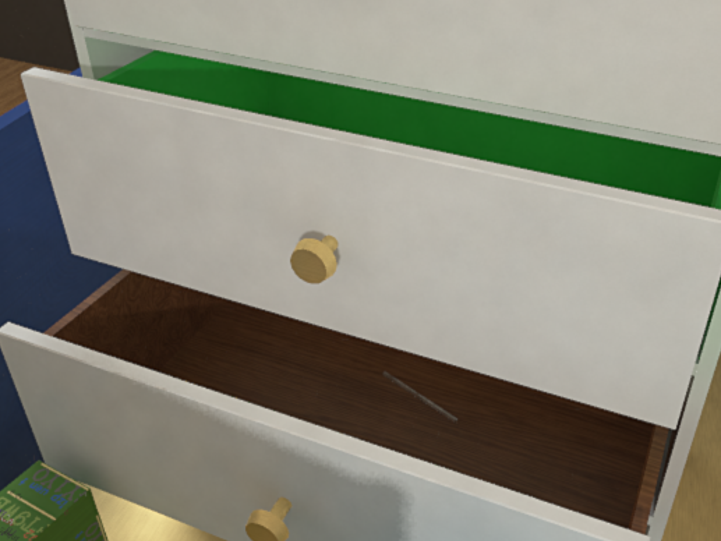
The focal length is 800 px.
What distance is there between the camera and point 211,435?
517 mm

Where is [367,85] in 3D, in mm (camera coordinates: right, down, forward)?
(5, -113, 495)

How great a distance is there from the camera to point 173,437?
0.537 m

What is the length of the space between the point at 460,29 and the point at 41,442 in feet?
1.429

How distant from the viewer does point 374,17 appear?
0.455m

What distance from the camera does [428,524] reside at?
1.534 feet

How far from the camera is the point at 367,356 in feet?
2.415

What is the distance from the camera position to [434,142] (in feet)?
2.385

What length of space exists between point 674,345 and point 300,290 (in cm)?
23.3

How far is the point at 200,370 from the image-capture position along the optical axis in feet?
2.390

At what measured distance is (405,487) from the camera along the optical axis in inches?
18.03

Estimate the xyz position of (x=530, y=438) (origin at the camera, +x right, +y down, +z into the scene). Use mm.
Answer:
(139, 137, 648)

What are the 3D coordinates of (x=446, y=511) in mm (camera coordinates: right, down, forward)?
(49, 136, 453)

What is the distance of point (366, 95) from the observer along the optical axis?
73.3cm
